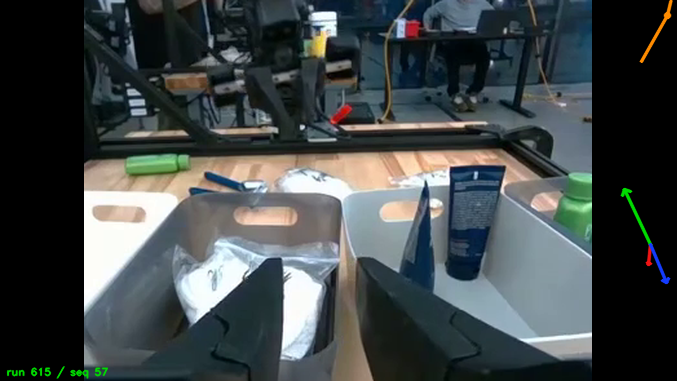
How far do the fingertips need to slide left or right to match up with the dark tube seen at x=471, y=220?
right: 5.7in
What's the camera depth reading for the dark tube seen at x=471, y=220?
14.0in
